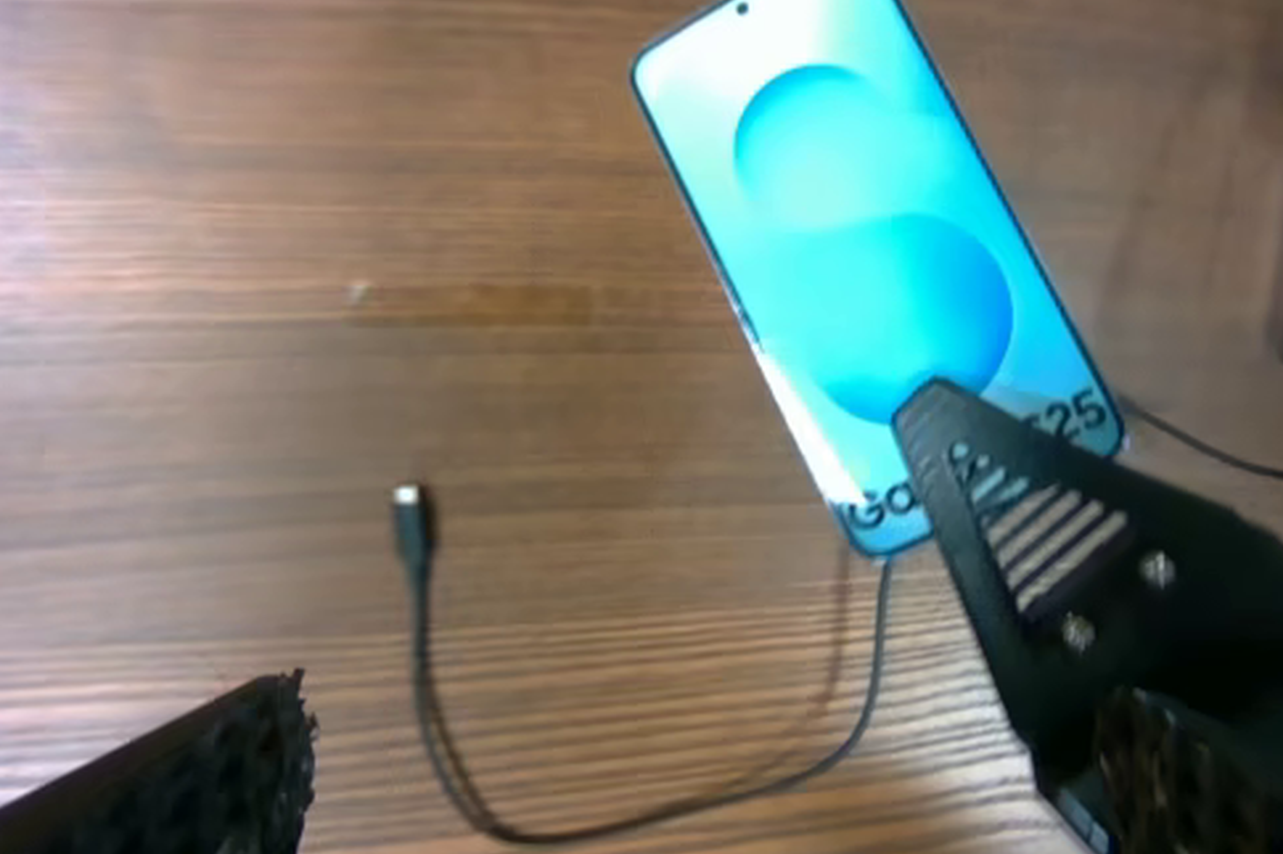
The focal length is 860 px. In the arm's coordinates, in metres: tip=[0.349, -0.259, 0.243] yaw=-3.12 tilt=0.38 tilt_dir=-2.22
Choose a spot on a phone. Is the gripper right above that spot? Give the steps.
Phone: at (871, 252)
Spot straight below the gripper: (565, 411)
Gap right in the picture ≈ 0.063 m
Gap up in the picture ≈ 0.057 m
Picture right, in the arm's axes = (cos(yaw), sin(yaw)) = (cos(-3.12), sin(-3.12)) = (-1.000, -0.022)
Picture up, in the arm's axes = (-sin(yaw), cos(yaw)) = (0.022, -1.000)
Move = gap right × picture right + gap up × picture up = 0.063 × (-1.000, -0.022) + 0.057 × (0.022, -1.000) = (-0.062, -0.058) m
Goal = tip + move = (0.349, -0.259) + (-0.062, -0.058) = (0.287, -0.317) m
Length of the move = √((-0.062)² + (-0.058)²) = 0.085 m
Lined up (within 0.02 m)? 0.085 ≥ 0.02, so no
